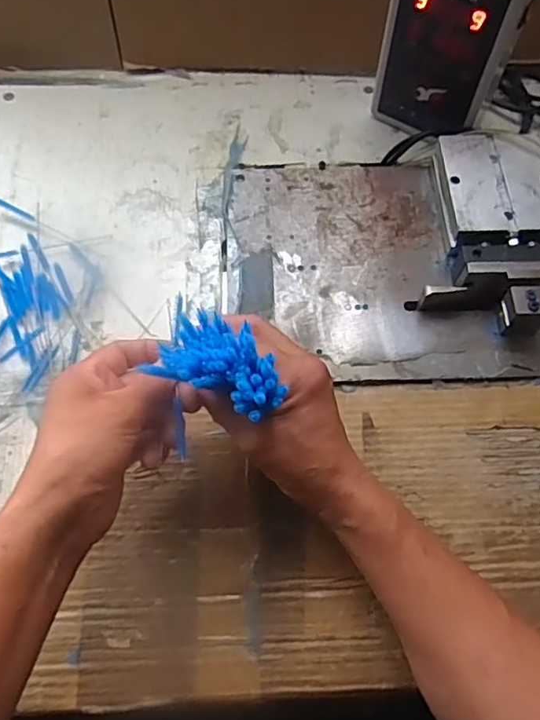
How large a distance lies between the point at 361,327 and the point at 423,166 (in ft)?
0.657

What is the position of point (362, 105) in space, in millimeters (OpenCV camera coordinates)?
(102, -281, 606)

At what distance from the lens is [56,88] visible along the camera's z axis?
61.7cm

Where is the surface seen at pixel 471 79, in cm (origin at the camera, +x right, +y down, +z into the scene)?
(18.2, -25.3, 49.2)

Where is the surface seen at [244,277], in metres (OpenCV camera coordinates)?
(-0.022, -0.074, 0.504)

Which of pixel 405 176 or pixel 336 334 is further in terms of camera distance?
pixel 405 176

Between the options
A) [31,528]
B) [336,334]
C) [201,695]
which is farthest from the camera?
[336,334]

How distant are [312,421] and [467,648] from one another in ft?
0.525

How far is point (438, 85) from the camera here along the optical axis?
20.49 inches

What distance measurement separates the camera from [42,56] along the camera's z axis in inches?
24.92

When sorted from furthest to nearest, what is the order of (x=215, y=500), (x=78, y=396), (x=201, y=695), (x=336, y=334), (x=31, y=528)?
1. (x=336, y=334)
2. (x=215, y=500)
3. (x=201, y=695)
4. (x=78, y=396)
5. (x=31, y=528)

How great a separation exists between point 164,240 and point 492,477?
1.158 ft

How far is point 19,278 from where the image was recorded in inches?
20.29

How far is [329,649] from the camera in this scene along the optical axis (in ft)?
1.305

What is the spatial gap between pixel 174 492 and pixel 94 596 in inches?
3.40

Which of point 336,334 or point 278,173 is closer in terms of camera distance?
point 336,334

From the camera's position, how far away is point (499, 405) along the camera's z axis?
46.1cm

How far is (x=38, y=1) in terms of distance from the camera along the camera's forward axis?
1.944ft

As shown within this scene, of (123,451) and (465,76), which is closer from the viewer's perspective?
(123,451)

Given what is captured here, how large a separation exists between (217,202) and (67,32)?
27.7 cm

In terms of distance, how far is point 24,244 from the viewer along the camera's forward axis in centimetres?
53.1

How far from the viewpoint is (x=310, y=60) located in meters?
0.621

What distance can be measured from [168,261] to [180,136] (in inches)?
6.30
